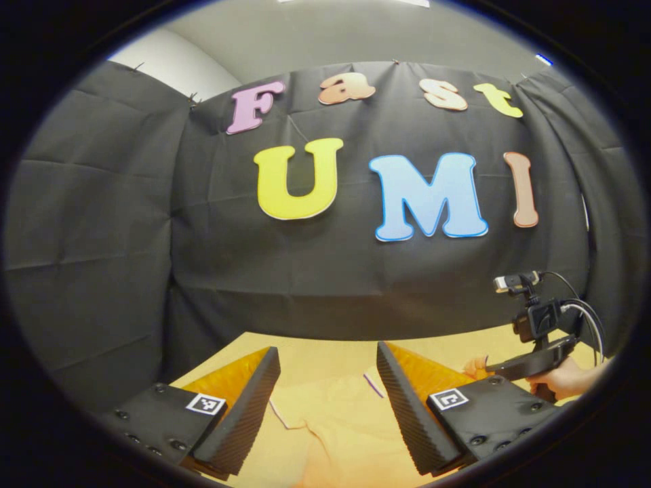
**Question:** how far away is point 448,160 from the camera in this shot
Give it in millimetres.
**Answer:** 593 millimetres

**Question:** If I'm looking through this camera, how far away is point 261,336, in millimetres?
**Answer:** 712 millimetres

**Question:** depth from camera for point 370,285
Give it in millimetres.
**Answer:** 655 millimetres

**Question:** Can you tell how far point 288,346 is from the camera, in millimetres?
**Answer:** 639 millimetres

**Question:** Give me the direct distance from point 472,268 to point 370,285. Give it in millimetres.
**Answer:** 346 millimetres

